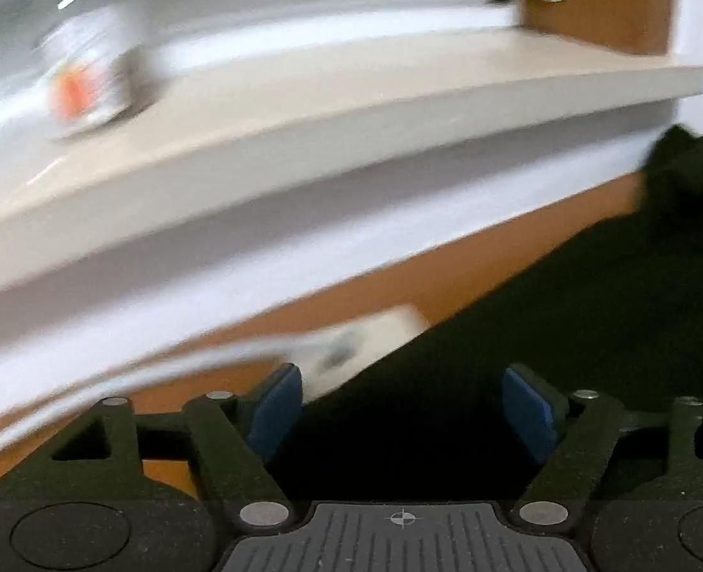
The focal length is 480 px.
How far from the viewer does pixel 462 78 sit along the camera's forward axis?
193 millimetres

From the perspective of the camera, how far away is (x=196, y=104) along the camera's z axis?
0.177 metres

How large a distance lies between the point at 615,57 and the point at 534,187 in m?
0.108

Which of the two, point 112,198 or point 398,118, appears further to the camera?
point 398,118

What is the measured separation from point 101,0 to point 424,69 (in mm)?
149

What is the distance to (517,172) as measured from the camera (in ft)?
0.938

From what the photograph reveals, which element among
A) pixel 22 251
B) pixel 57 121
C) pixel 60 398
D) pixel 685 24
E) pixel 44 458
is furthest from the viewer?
pixel 685 24

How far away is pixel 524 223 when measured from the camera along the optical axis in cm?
30.2

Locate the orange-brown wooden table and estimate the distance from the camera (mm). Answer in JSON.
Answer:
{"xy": [330, 294], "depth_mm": 255}

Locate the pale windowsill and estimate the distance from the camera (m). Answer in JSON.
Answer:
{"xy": [330, 103], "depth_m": 0.167}

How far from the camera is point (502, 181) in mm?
283

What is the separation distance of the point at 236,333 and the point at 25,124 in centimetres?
15.1

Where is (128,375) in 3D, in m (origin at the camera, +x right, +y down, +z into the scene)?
(-0.103, 0.042, 0.202)

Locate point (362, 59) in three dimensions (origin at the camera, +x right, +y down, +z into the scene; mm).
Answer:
(4, -116, 229)

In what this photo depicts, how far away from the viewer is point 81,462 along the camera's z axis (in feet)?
0.232

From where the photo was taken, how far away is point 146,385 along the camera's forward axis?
204mm

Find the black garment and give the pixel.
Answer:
(680, 320)

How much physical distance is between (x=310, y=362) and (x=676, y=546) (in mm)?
180

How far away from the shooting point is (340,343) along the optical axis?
8.79 inches

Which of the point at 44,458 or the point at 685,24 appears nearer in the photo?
the point at 44,458
